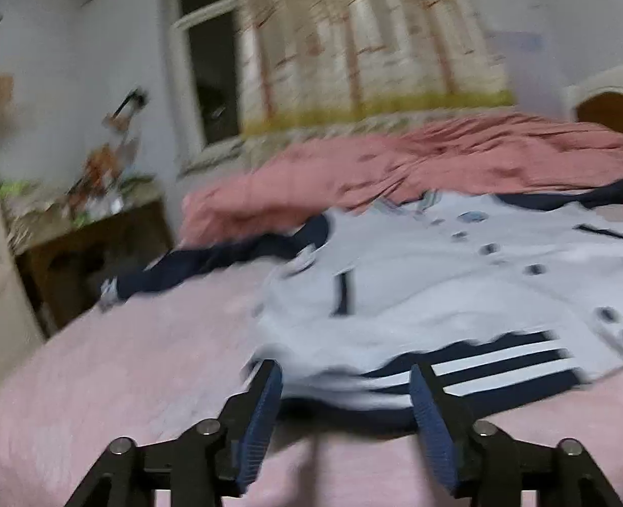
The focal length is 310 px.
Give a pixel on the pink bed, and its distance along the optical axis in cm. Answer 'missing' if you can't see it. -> (152,374), 27 centimeters
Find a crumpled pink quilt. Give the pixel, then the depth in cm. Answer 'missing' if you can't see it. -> (426,161), 89 centimeters
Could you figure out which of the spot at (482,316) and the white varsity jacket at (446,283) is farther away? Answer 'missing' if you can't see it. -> It would be the white varsity jacket at (446,283).
